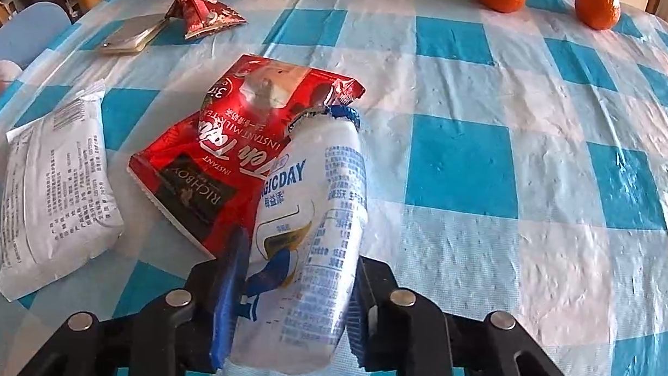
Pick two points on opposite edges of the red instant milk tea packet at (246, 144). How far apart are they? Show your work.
Physical size ≈ 10.7 cm
Edges: (167, 217), (326, 71)
Apparent size = √((326 − 167)² + (217 − 71)²) = 216 px
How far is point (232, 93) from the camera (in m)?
0.165
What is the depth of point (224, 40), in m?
0.253
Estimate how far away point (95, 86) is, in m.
0.225
